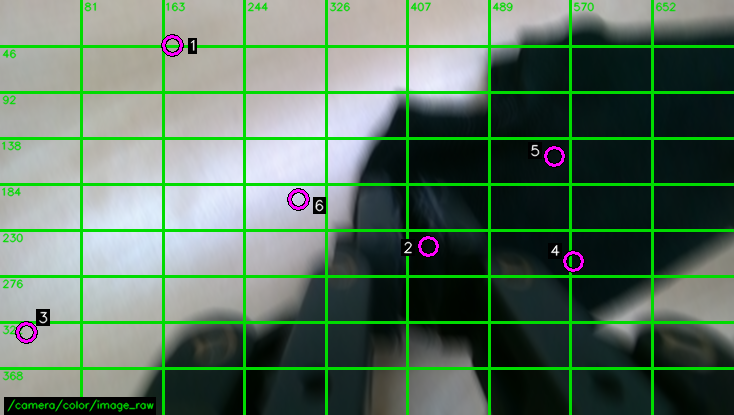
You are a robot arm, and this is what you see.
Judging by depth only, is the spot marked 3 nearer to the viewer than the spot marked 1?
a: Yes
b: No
a
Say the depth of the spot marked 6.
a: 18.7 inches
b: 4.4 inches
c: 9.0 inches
b
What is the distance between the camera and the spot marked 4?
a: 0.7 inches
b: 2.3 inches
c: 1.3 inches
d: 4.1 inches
d
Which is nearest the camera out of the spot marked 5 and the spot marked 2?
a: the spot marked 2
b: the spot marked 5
a
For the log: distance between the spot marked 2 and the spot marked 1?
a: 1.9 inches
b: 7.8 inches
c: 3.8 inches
c
